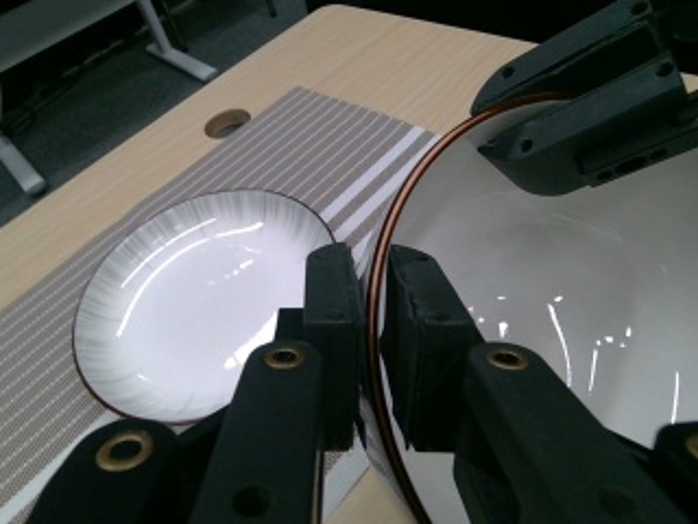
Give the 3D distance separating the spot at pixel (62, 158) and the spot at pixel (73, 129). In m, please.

My estimate is 0.182 metres.

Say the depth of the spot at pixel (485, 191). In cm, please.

12.7 centimetres, roughly.

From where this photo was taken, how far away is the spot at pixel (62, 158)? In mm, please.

Maybe 1702 millimetres.

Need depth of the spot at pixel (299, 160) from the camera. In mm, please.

It's 423 millimetres away.

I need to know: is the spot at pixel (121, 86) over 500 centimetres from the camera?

No

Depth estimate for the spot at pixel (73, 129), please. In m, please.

I'd say 1.818 metres.

